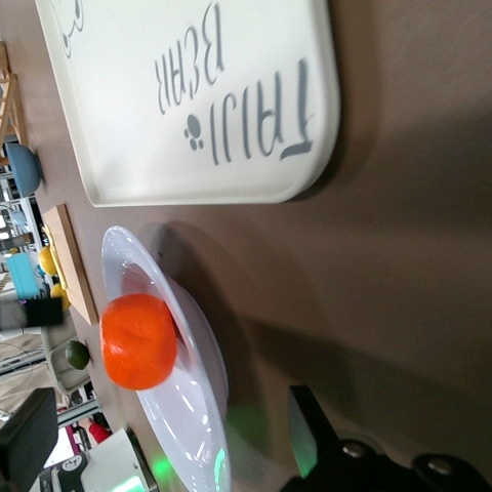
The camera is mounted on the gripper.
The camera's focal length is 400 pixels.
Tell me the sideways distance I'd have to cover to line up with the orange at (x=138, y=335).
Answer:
left 3.0 cm
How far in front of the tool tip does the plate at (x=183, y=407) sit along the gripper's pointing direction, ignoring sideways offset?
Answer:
roughly 16.7 cm
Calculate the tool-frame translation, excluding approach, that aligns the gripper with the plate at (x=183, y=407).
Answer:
left 0.1 cm, down 9.8 cm
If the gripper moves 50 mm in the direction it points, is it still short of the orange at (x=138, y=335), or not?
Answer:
yes
